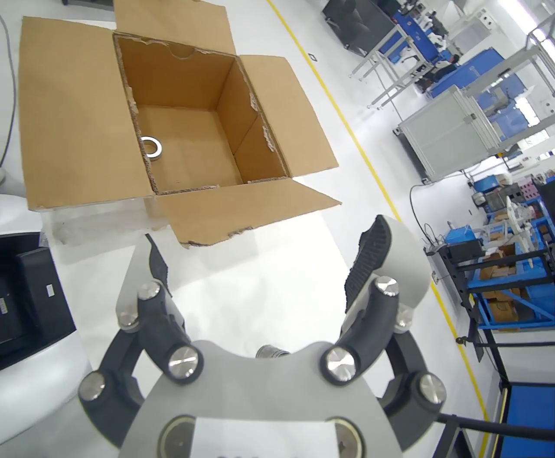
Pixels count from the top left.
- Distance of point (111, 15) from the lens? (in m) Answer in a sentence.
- In camera coordinates, point (111, 15) has a depth of 1.264 m.
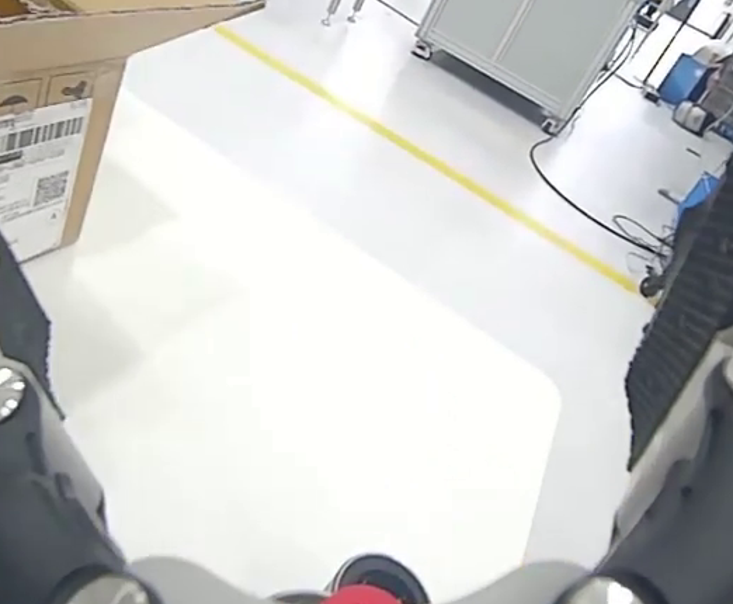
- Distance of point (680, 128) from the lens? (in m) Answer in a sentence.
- In camera coordinates, point (680, 128) has a depth of 5.165 m.
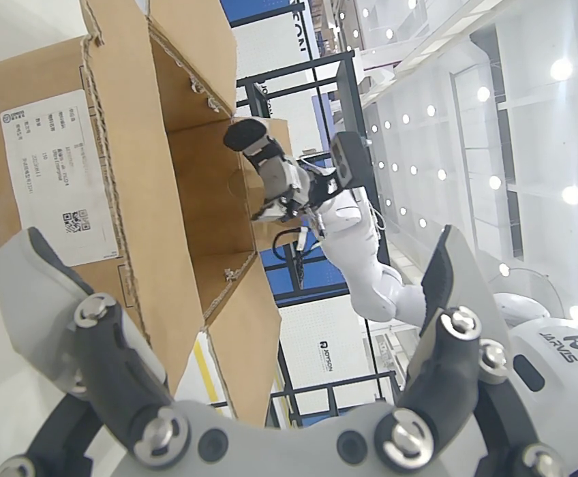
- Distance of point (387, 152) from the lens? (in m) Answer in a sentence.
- In camera coordinates, point (387, 152) has a depth of 6.964 m.
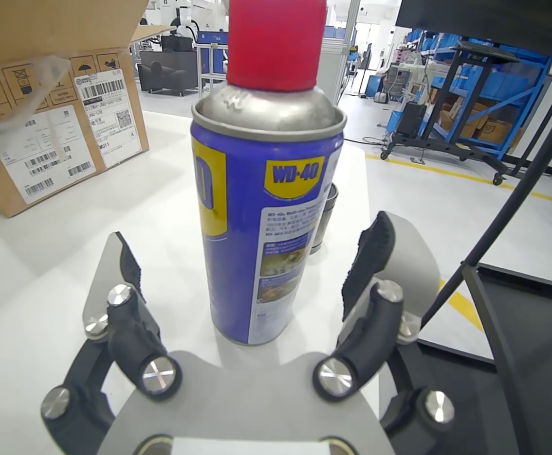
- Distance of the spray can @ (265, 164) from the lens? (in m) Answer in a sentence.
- In camera coordinates, the spray can @ (265, 164) has a depth of 0.078 m.
